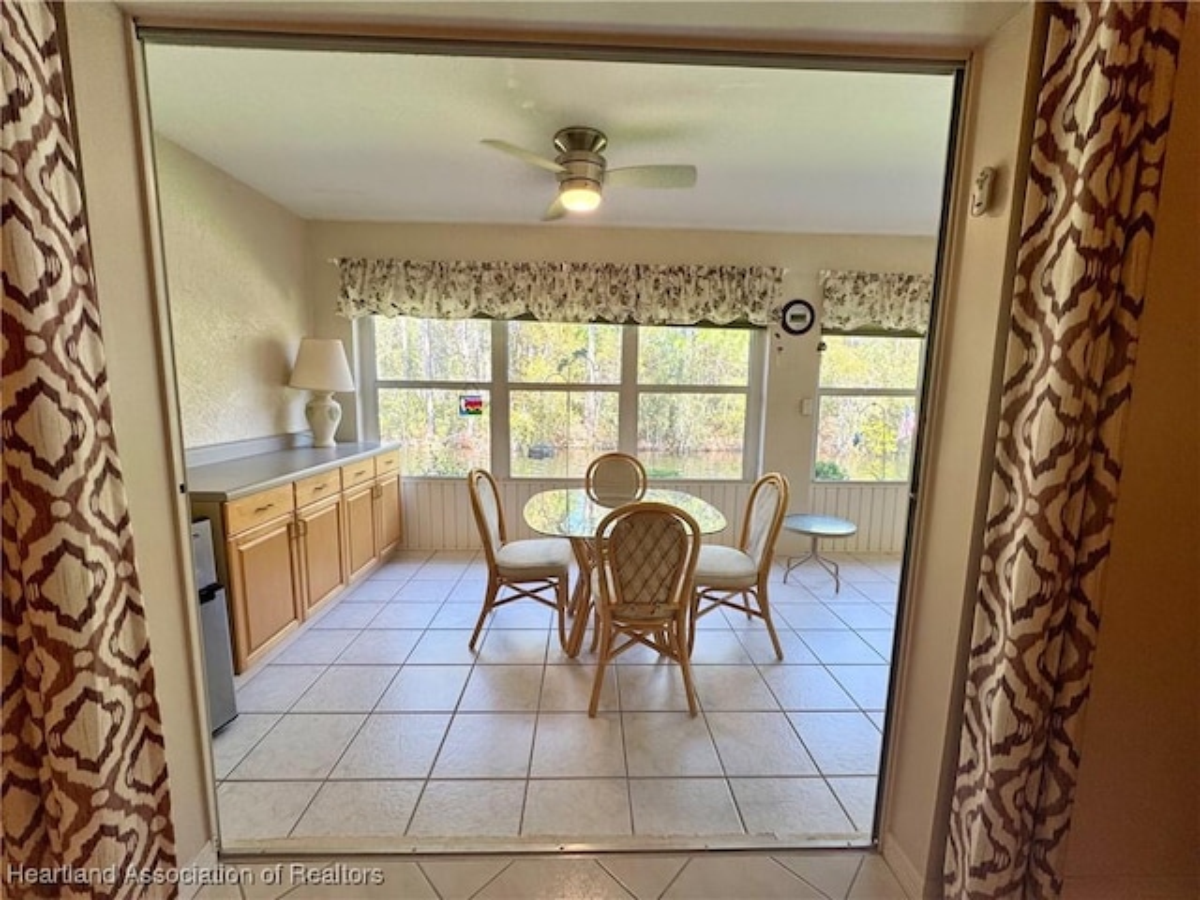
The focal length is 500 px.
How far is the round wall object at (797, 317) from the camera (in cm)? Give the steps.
Edge pixels: (779, 317), (816, 317)
Actual size ≈ 27.6 cm
Size in the image = 816 - 779 = 37 px
Depth = focal length · actual size / size in the image = 500 · 27.6 / 37 = 373.0 cm
